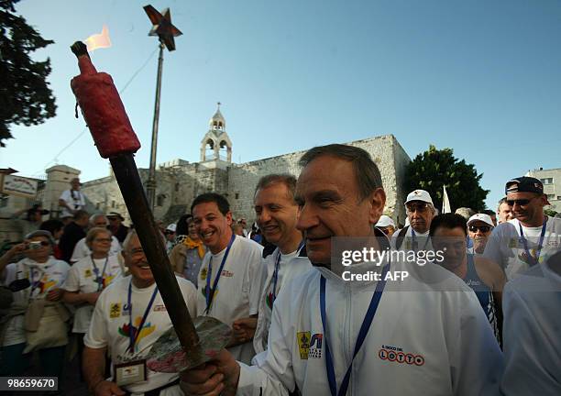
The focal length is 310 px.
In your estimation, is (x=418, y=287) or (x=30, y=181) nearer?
(x=418, y=287)

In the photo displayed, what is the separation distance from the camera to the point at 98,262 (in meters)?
4.44

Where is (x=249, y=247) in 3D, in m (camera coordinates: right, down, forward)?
(-0.34, 0.55, 3.42)

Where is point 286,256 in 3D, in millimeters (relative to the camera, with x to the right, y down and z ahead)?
(54, 523, 2795)

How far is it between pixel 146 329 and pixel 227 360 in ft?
5.05

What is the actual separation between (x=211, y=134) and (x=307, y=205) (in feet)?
152

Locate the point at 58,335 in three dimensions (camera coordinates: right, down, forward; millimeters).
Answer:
(-2966, 1828, 4152)

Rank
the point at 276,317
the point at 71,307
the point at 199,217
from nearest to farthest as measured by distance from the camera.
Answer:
the point at 276,317, the point at 199,217, the point at 71,307

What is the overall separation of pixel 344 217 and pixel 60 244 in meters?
6.74

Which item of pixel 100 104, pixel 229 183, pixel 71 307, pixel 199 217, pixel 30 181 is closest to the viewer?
pixel 100 104

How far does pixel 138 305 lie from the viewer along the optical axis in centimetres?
266

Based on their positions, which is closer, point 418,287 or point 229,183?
point 418,287

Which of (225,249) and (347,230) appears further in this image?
(225,249)

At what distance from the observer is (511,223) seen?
12.7ft

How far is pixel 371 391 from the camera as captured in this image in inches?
52.9

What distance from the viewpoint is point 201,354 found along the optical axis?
3.83 feet

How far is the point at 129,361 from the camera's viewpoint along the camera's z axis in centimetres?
243

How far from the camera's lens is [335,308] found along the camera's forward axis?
5.03 ft

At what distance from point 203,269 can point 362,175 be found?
8.06 feet

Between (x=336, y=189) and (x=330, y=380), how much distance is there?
0.89 m

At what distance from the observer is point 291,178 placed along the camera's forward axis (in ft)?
10.1

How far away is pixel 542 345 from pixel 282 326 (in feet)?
3.56

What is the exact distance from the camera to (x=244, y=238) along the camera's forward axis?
3592mm
